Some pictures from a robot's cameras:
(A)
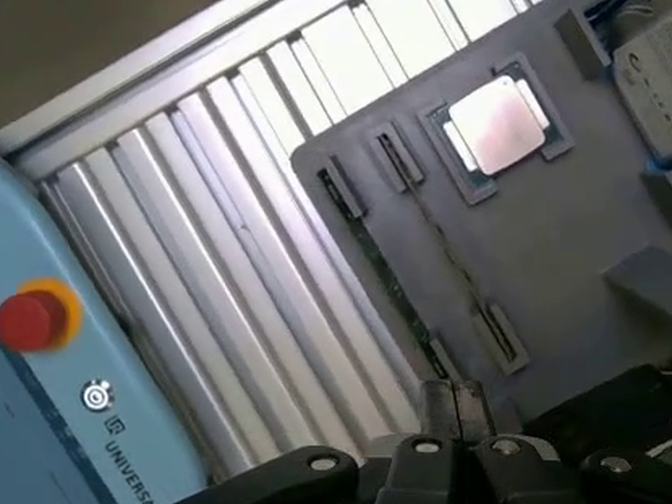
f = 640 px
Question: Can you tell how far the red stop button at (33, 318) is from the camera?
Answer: 32.4 cm, roughly.

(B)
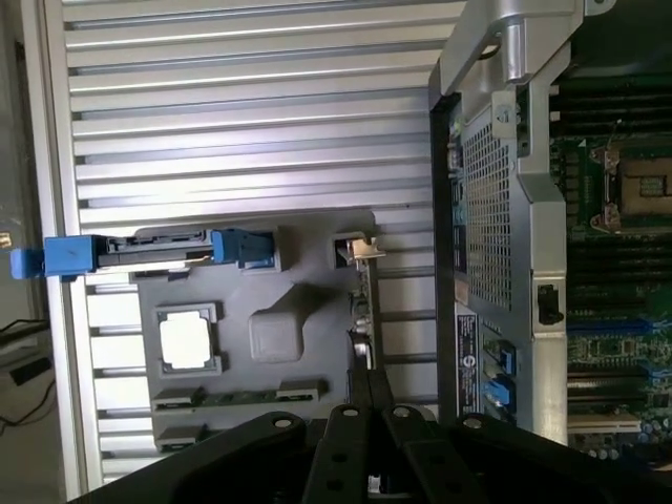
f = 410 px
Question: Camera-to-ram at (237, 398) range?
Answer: Roughly 36.2 cm from the viewpoint.

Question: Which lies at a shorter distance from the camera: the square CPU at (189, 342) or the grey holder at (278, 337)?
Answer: The grey holder is the nearer one.

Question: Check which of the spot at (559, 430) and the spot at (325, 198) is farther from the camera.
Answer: The spot at (325, 198) sits farther back.

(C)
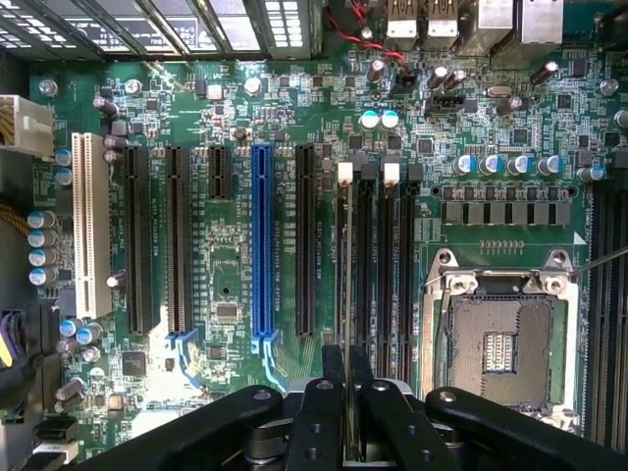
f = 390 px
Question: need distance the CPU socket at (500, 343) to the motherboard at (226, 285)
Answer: It's about 13.8 cm.

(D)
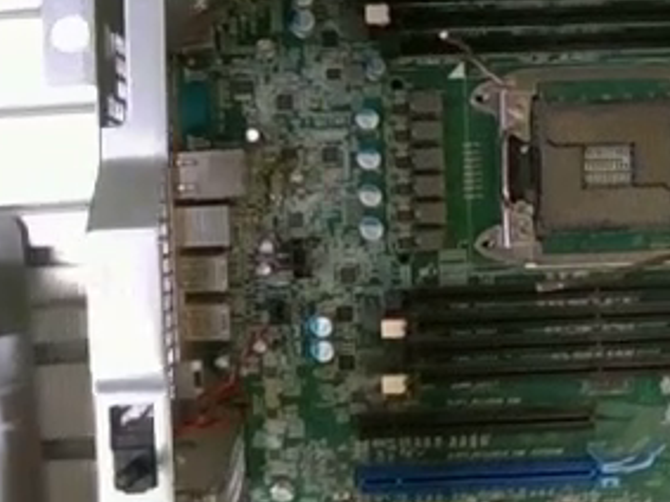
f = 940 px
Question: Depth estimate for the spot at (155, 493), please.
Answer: It's roughly 20.8 cm from the lens.

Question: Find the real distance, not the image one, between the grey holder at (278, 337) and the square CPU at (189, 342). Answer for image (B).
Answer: They're about 16.5 cm apart.

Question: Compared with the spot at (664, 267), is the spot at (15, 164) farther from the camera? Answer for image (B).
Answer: yes

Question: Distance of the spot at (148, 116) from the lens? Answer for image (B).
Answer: Roughly 37.8 cm from the viewpoint.

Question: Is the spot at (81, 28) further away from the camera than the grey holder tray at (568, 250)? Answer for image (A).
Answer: yes

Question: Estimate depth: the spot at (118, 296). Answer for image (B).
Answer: Roughly 38.4 cm from the viewpoint.

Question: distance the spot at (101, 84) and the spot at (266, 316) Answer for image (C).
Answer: Best guess: 13.8 cm.

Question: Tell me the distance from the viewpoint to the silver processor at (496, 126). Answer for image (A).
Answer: Estimated at 32.2 cm.

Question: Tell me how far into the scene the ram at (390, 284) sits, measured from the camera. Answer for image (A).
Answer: 34.8 cm or so.

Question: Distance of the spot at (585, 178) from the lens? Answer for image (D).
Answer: The camera is 35.8 cm from the spot at (585, 178).

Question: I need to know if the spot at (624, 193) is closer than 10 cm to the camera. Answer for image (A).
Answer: no

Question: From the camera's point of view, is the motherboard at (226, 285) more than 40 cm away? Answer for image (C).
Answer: no

